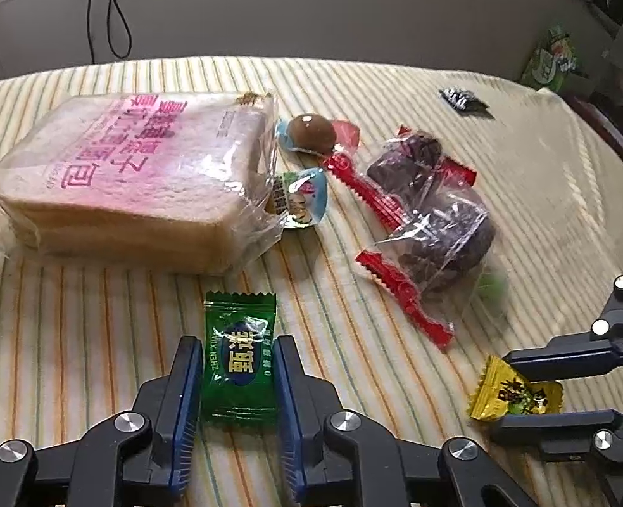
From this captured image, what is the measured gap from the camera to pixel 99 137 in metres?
0.137

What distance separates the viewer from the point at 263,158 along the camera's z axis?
15.0cm

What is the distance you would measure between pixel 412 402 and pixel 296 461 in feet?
0.264

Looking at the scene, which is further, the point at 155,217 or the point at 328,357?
the point at 328,357

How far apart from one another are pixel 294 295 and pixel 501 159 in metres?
0.213

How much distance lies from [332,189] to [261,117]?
6.0cm

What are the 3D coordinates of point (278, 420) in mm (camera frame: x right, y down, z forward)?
(-7, 44, 97)

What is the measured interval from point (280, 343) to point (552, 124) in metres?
0.410

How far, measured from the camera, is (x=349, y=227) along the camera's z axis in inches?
7.44

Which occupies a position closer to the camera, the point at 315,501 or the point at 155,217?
the point at 315,501

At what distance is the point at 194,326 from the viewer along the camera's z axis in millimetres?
138

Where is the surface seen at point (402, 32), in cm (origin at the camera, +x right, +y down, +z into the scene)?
(18.7, -40.4, 63.3)

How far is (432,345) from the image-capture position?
161mm

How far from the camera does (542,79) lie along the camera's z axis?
2.526ft

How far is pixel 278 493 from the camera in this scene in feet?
0.356

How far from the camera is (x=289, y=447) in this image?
0.082 metres

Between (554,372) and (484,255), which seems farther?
(484,255)

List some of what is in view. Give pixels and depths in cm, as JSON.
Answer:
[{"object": "striped counter", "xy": [55, 334], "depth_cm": 11.9}, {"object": "green candy", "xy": [240, 357], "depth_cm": 12.1}]
